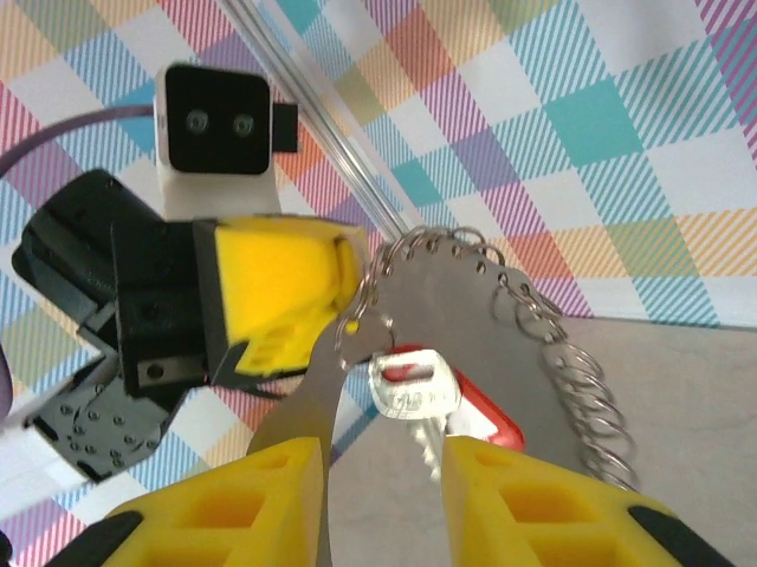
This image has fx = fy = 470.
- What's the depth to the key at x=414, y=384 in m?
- 0.131 m
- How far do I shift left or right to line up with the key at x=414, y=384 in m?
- 0.010 m right
